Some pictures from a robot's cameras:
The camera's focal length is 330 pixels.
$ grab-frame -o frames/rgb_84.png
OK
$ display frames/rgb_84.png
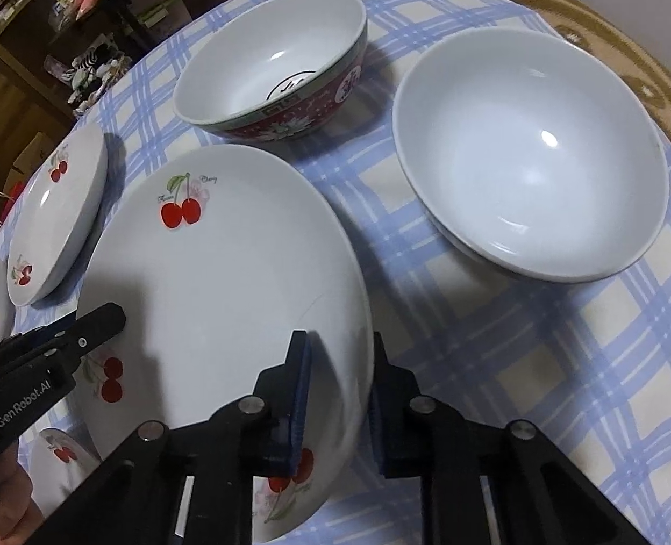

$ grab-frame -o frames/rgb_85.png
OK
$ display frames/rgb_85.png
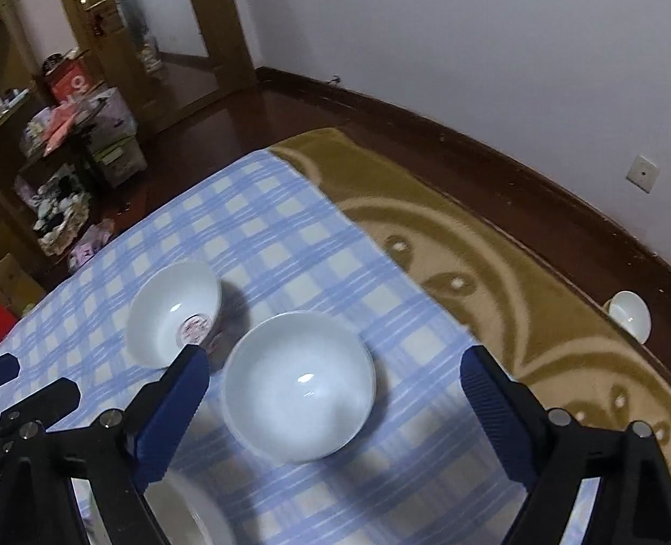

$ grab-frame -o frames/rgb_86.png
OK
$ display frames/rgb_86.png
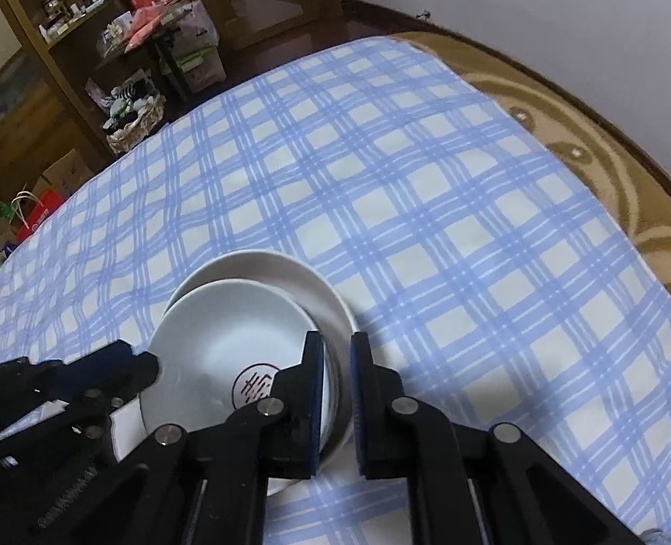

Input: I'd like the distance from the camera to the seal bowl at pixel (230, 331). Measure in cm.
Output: 18.8 cm
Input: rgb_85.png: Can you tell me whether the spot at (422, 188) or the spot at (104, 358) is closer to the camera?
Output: The spot at (104, 358)
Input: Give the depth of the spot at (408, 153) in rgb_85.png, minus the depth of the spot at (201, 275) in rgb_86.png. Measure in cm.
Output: 97.7 cm
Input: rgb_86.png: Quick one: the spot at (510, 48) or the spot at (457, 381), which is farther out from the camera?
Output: The spot at (510, 48)
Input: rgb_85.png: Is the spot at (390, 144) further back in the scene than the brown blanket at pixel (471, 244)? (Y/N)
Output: Y
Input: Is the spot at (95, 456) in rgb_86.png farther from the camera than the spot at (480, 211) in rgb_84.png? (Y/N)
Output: N
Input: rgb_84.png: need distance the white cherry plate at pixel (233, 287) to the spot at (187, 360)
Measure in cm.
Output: 4.6 cm
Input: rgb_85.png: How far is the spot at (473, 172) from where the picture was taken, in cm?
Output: 105.6 cm
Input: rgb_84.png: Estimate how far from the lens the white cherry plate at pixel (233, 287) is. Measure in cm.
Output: 15.2 cm
